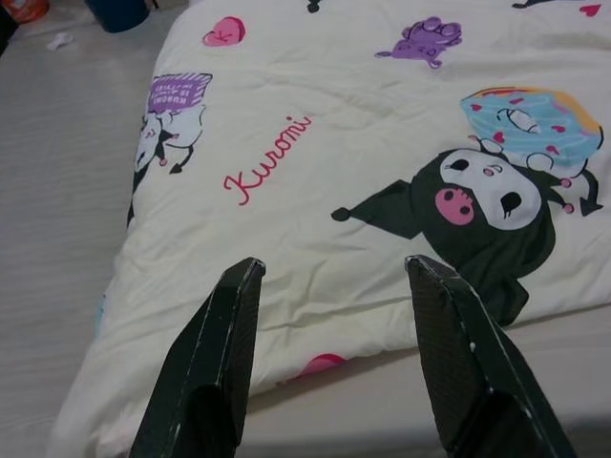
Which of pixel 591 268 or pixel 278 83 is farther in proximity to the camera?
pixel 278 83

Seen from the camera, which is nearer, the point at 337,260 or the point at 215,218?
the point at 337,260

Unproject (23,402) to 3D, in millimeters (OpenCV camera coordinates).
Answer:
(-587, 347, 806)

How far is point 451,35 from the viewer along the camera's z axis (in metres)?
0.514

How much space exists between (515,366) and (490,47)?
53.1 centimetres

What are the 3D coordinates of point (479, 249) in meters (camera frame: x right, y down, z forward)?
(0.157, 0.015, 0.360)

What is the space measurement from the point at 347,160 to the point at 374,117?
7.4 cm

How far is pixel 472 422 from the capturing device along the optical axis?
0.071 metres

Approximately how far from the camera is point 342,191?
39.6cm

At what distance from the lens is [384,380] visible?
344mm

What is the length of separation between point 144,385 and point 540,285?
36.1cm

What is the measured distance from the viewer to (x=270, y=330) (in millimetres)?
342

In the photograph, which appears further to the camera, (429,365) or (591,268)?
(591,268)

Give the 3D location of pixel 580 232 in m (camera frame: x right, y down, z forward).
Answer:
(0.254, -0.001, 0.363)

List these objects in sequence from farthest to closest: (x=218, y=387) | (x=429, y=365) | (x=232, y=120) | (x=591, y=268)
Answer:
(x=232, y=120)
(x=591, y=268)
(x=429, y=365)
(x=218, y=387)

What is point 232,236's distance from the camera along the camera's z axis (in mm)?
391

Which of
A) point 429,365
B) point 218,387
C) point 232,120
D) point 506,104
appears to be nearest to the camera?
point 218,387

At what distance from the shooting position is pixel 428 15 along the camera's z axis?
0.541 metres

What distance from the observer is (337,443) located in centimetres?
33.9

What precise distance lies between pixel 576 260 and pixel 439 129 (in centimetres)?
18.5

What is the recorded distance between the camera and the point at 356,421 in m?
0.338

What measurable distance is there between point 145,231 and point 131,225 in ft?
0.193

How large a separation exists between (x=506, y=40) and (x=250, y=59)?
13.26 inches
